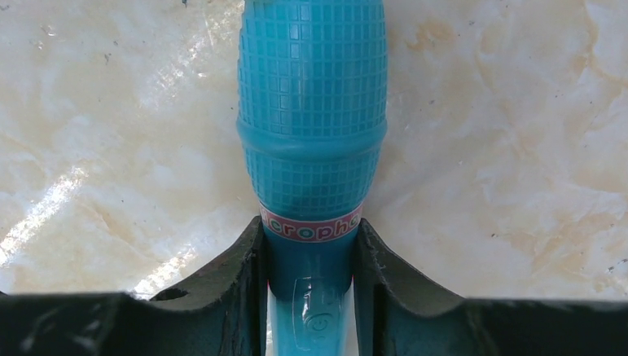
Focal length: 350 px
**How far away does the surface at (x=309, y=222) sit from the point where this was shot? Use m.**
0.107m

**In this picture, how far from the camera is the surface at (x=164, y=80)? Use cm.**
12.4cm

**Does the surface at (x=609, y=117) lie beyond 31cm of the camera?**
no

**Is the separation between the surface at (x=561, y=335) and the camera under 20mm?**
no

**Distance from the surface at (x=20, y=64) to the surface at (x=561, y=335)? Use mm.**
158mm

